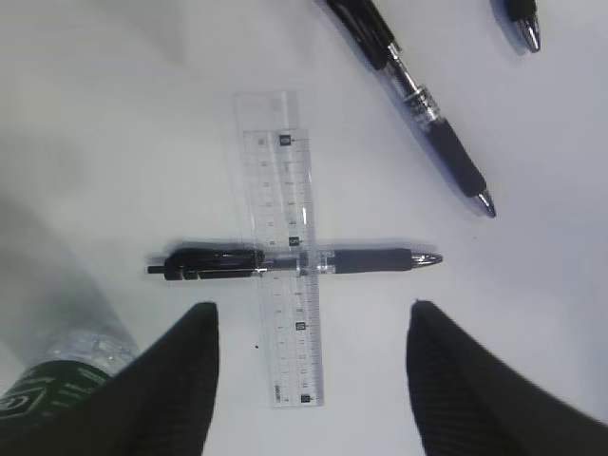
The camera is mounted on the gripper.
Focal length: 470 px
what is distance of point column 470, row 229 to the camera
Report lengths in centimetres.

Maybe 23.6 cm.

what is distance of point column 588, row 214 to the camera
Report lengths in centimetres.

Maybe 23.3 cm.

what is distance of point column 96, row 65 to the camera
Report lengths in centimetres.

Maybe 21.2 cm.

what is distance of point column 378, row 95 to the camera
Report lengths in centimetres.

Maybe 21.6 cm.

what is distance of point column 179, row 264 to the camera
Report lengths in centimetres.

Maybe 23.2 cm.

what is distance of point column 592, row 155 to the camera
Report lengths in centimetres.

Maybe 22.5 cm.

